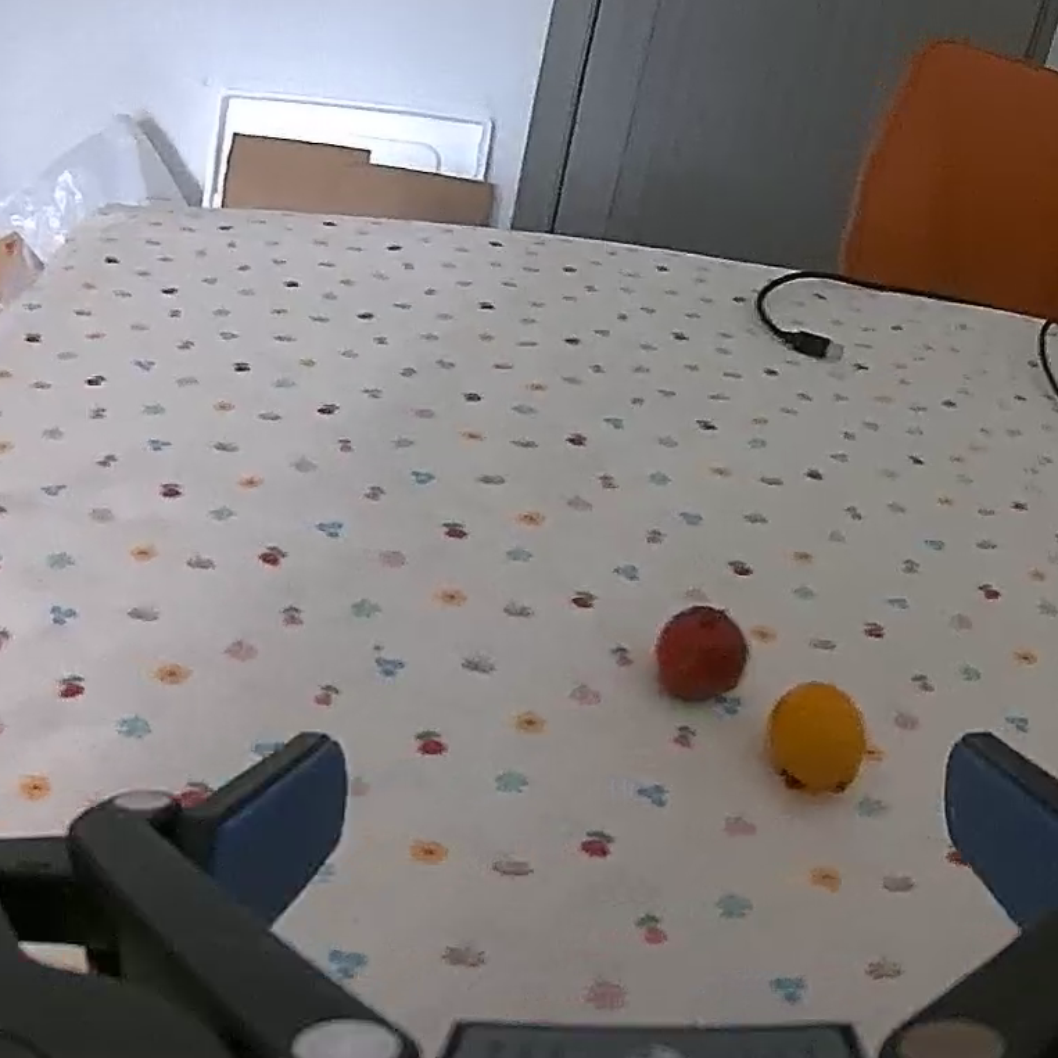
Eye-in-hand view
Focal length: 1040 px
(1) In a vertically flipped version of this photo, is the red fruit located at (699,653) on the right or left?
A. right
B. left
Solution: A
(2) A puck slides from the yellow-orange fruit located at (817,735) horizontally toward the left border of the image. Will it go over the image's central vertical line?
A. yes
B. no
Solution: A
